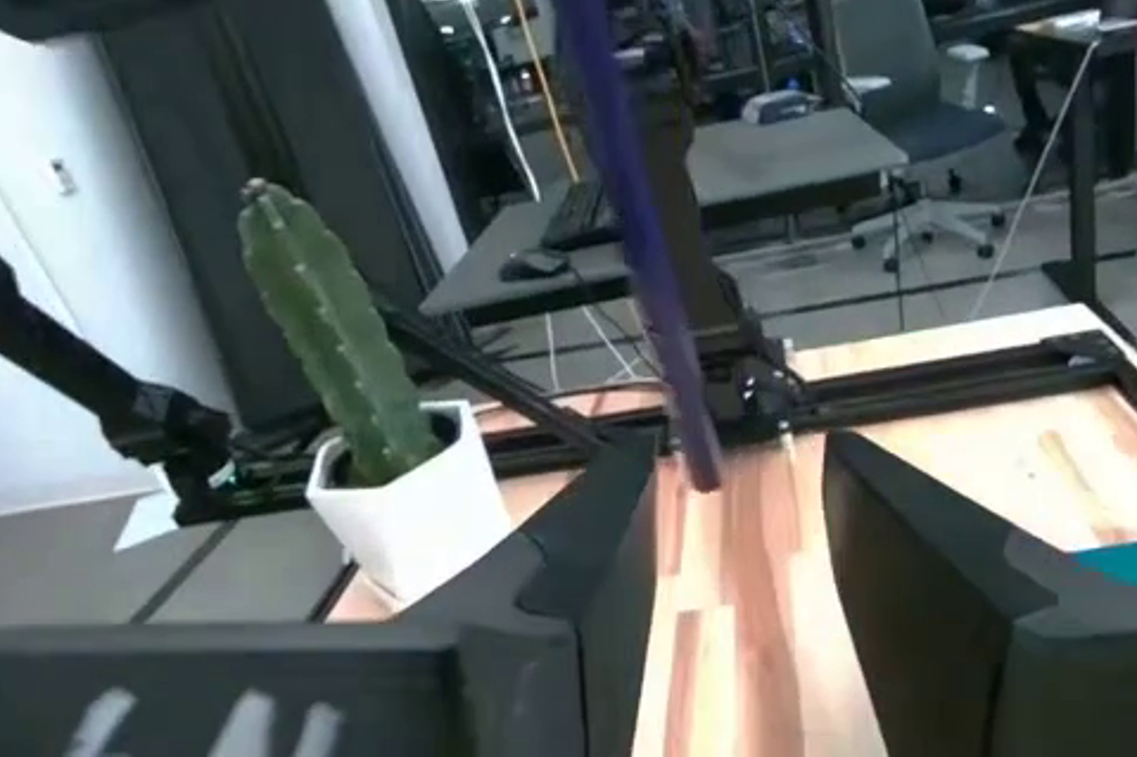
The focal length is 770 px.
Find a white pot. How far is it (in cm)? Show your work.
Position in the image: (416, 528)
Endpoints: (335, 536), (492, 475)
Size in the image = √((492 − 335)² + (536 − 475)²) = 168 px
Physical size ≈ 13.0 cm
Distance = focal length × physical size / size in the image = 770 × 13.0 / 168 = 59.6 cm
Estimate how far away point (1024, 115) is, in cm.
351.9
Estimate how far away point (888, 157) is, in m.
1.17
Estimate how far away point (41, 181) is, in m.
2.65
